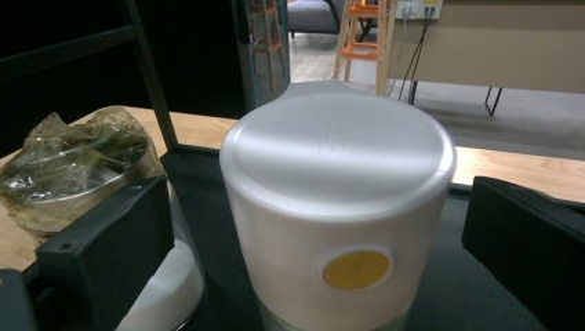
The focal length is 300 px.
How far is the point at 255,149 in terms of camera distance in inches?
3.00

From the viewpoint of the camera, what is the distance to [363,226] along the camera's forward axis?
5.8cm

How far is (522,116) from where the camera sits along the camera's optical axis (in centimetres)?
175.7

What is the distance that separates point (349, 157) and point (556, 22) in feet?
5.03

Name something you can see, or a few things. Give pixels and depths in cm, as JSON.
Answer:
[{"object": "jar", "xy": [338, 207], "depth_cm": 5.9}, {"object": "round yellow sticker", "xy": [358, 269], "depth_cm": 6.4}]

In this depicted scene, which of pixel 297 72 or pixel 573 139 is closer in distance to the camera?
pixel 573 139

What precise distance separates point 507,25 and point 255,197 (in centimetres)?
149.7

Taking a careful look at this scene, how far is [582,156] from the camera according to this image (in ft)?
4.65

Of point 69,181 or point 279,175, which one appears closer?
point 279,175

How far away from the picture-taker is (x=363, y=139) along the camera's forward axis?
7.7 cm

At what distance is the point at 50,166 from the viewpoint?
10.8 centimetres

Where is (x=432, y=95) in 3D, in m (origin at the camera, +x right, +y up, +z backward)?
(0.967, 0.476, -2.051)

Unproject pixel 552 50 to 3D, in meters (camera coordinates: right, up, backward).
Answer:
(1.023, 0.450, -1.168)

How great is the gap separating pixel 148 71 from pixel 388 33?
1.27m

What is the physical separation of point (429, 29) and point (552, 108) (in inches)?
47.04

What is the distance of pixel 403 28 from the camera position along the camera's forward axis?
1265mm

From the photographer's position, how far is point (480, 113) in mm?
1814
